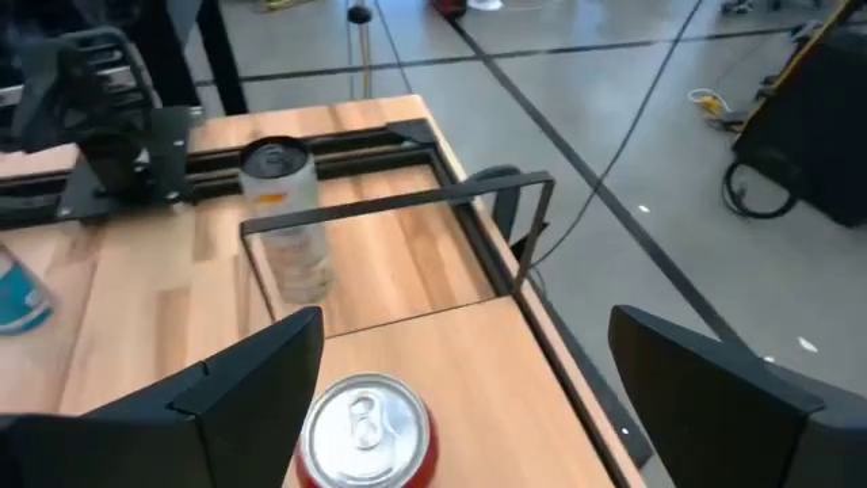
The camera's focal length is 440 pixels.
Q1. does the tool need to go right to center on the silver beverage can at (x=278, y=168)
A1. Nope

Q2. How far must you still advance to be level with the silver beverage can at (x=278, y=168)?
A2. Approx. 23.4 centimeters

